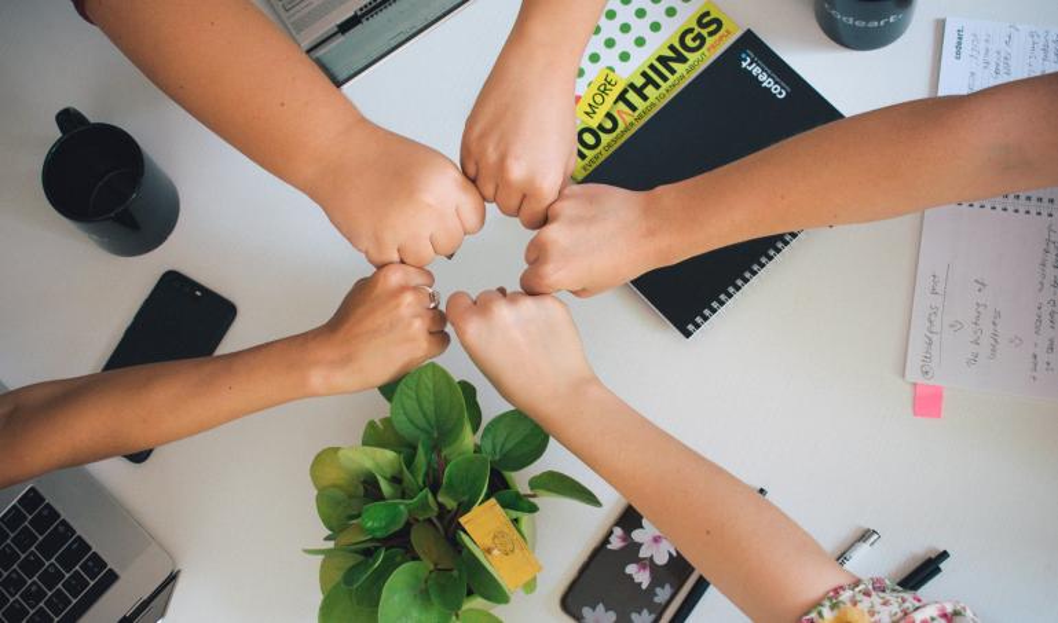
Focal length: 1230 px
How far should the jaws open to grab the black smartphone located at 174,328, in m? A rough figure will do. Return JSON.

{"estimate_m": 0.06}

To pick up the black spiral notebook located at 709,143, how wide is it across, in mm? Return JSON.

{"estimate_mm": 147}

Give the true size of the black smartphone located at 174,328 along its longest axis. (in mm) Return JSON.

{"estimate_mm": 142}

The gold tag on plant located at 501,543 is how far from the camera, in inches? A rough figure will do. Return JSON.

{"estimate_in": 30}

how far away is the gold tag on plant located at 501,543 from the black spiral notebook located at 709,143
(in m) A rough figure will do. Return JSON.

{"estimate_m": 0.34}

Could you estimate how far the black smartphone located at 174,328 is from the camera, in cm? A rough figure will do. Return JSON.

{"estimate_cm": 93}

